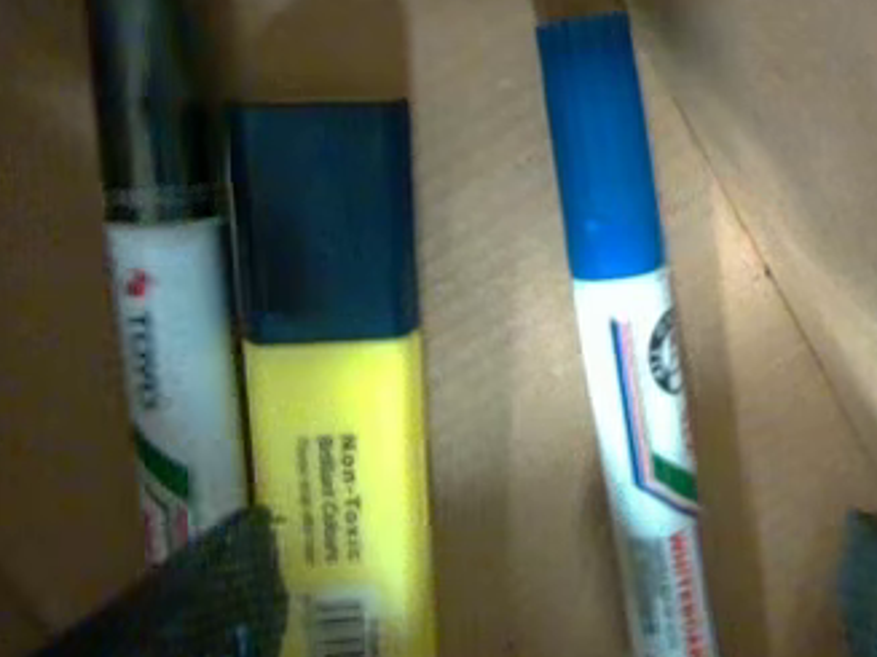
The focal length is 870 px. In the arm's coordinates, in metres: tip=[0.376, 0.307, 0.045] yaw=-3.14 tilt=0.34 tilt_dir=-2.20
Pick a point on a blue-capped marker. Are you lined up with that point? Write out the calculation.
Blue-capped marker: pixel (623, 307)
Going straight down, the gripper lands at: (505, 401)
Offset right in the image ≈ 0.016 m
Offset up in the image ≈ 0.019 m
Image right, in the arm's axes = (cos(yaw), sin(yaw)) = (cos(-3.14), sin(-3.14)) = (-1.000, -0.002)
Image up, in the arm's axes = (-sin(yaw), cos(yaw)) = (0.002, -1.000)
Move = offset right * image right + offset up * image up = 0.016 * (-1.000, -0.002) + 0.019 * (0.002, -1.000) = (-0.016, -0.019) m
Goal = tip + move = (0.376, 0.307) + (-0.016, -0.019) = (0.360, 0.288) m
Distance to move = sqrt((-0.016)^2 + (-0.019)^2) = 0.025 m
Lined up (within 0.02 m)? 0.025 >= 0.02, so no
